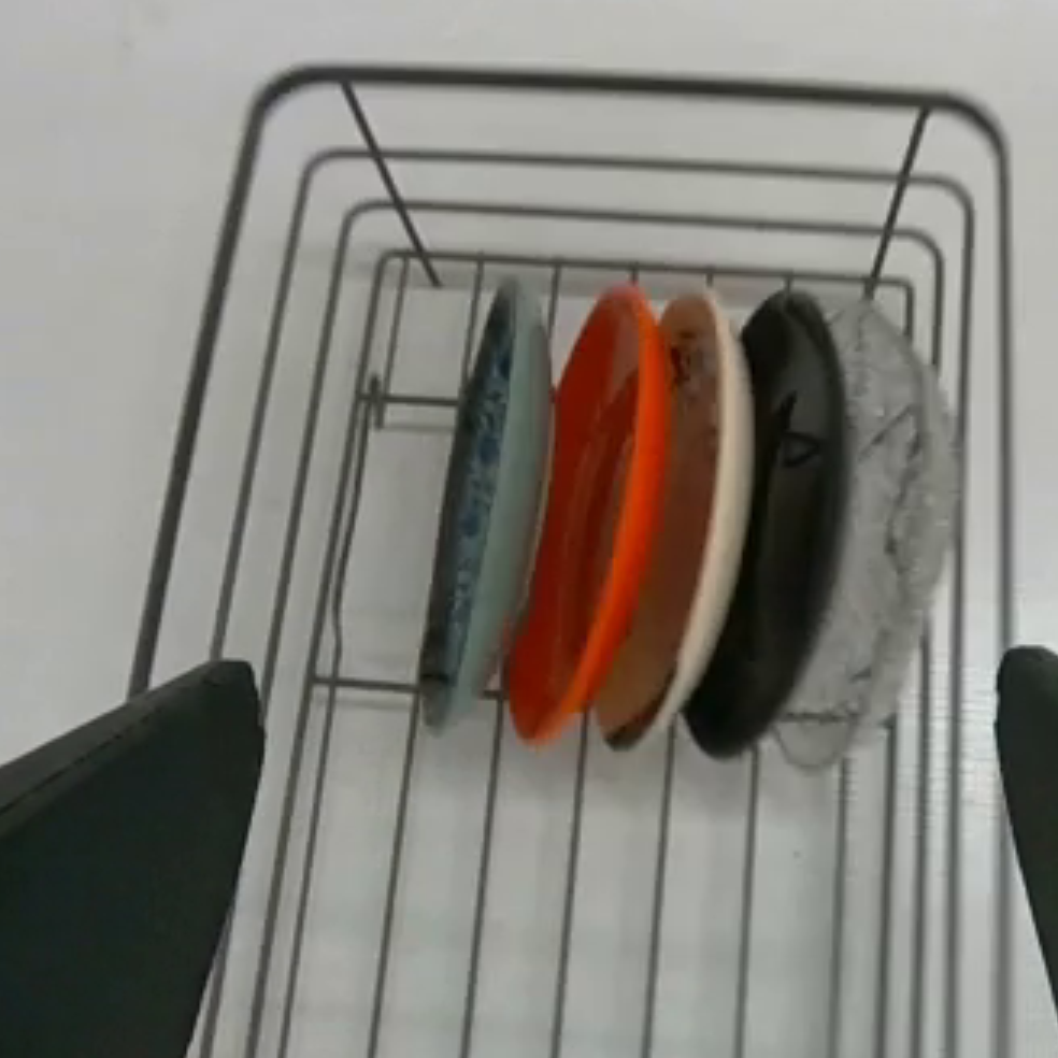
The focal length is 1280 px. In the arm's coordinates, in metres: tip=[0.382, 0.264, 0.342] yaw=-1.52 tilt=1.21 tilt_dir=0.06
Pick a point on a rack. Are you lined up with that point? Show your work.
Rack: pixel (575, 1008)
Going straight down, the gripper lands at: (701, 868)
Offset right in the picture ≈ -0.044 m
Offset up in the picture ≈ -0.046 m
Picture right, in the arm's axes = (cos(yaw), sin(yaw)) = (cos(-1.52), sin(-1.52)) = (0.051, -0.999)
Picture up, in the arm's axes = (-sin(yaw), cos(yaw)) = (0.999, 0.051)
Move = offset right · picture right + offset up · picture up = -0.044 · (0.051, -0.999) + (-0.046) · (0.999, 0.051) = (-0.048, 0.042) m
Goal = tip + move = (0.382, 0.264) + (-0.048, 0.042) = (0.334, 0.306) m
Distance to move = √((-0.048)² + 0.042²) = 0.064 m
Lined up (within 0.02 m)? 0.064 ≥ 0.02, so no
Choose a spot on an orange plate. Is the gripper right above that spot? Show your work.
Orange plate: pixel (611, 456)
Going straight down, the gripper lands at: (701, 868)
Offset right in the picture ≈ -0.021 m
Offset up in the picture ≈ 0.108 m
Picture right, in the arm's axes = (cos(yaw), sin(yaw)) = (cos(-1.52), sin(-1.52)) = (0.051, -0.999)
Picture up, in the arm's axes = (-sin(yaw), cos(yaw)) = (0.999, 0.051)
Move = offset right · picture right + offset up · picture up = -0.021 · (0.051, -0.999) + 0.108 · (0.999, 0.051) = (0.107, 0.026) m
Goal = tip + move = (0.382, 0.264) + (0.107, 0.026) = (0.489, 0.290) m
Distance to move = √(0.107² + 0.026²) = 0.110 m
Lined up (within 0.02 m)? 0.110 ≥ 0.02, so no
